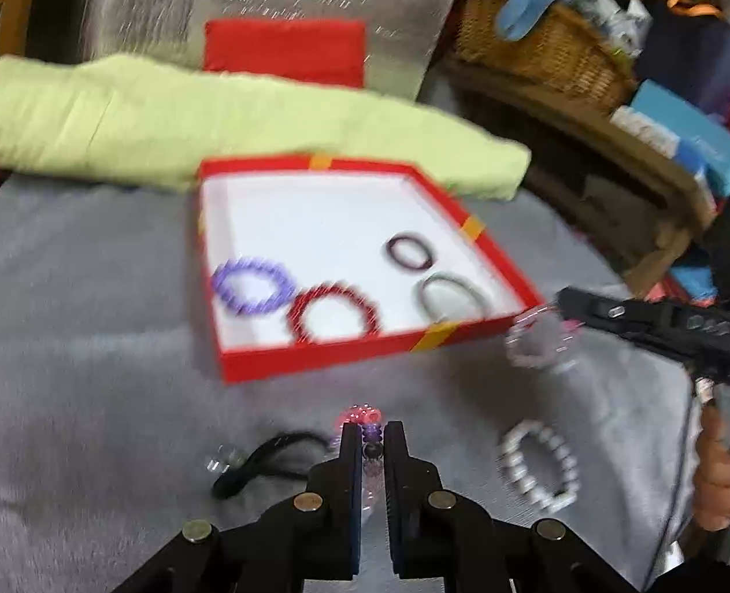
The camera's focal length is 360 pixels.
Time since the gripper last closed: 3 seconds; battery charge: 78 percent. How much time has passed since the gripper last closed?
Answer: The gripper last closed 3 seconds ago.
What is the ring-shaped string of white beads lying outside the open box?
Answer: It appears to be a beaded bracelet.
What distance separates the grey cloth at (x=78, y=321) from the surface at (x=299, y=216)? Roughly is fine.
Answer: 22 cm
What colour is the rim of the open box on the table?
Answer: The rim of the open box is mainly red.
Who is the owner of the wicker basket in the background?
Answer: The photo does not show who owns the wicker basket, so I cannot tell.
